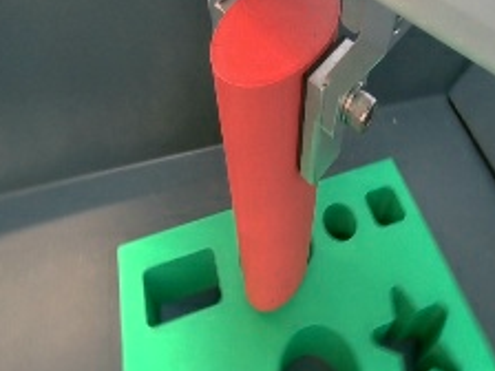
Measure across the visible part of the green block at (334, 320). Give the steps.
Real size ≈ 23.6 cm
Opposite edges: (122, 320), (476, 320)
Size in the image = 476 − 122 = 354 px
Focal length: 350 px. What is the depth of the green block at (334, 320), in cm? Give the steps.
Depth = focal length × real size / size in the image = 350 × 23.6 / 354 = 23.3 cm
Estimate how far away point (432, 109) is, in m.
0.390
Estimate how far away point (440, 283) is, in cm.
24.1
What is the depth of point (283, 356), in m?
0.231
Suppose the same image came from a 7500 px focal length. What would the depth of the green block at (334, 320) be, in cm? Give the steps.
Depth = focal length × real size / size in the image = 7500 × 23.6 / 354 = 500.0 cm
